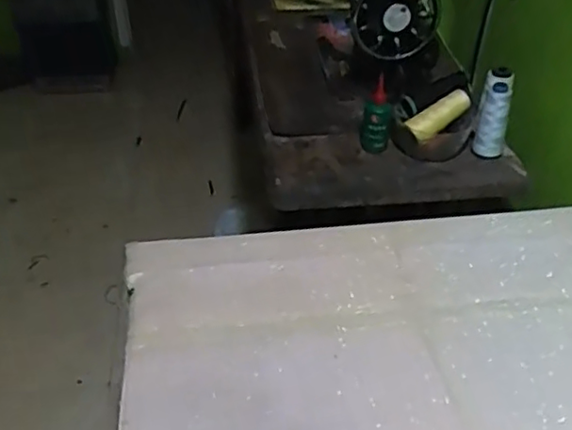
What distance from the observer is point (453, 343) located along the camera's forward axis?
0.673 metres

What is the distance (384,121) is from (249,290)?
359mm

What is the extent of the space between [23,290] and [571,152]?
57.59 inches

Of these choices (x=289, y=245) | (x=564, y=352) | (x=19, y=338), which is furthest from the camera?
(x=19, y=338)

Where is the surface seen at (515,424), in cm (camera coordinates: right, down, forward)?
(22.0, 20.1, 60.1)

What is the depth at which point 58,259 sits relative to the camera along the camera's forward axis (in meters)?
1.837

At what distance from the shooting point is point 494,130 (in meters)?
0.933

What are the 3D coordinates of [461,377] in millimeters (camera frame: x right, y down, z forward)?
(179, 166, 644)

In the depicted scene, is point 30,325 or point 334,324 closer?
point 334,324

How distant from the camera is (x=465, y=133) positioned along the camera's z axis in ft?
2.997

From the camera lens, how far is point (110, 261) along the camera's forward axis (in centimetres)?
182.4

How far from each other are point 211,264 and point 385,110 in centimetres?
35.9

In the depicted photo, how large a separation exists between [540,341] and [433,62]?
1.685 ft

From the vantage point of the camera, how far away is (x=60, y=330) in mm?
1652

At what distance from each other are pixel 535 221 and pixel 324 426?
402mm

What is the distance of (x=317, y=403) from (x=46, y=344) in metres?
1.185

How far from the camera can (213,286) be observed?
74.8 centimetres

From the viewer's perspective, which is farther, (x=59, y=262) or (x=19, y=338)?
(x=59, y=262)

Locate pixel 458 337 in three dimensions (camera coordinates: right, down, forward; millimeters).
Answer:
(186, 131, 678)

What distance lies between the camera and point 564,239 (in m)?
0.778

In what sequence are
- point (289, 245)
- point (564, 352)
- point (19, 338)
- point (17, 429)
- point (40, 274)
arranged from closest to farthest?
point (564, 352) → point (289, 245) → point (17, 429) → point (19, 338) → point (40, 274)

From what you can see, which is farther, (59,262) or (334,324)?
(59,262)

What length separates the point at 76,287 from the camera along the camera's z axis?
5.794 ft
